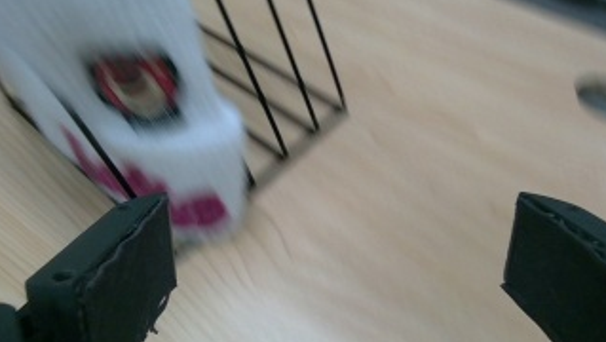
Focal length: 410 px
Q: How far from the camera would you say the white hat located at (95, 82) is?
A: 0.173 m
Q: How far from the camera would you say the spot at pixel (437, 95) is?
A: 0.316 m
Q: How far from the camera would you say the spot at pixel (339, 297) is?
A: 0.216 m
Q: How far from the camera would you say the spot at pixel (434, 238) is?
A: 0.239 m
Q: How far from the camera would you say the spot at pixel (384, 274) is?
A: 0.225 m
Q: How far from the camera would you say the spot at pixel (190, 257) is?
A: 0.230 m
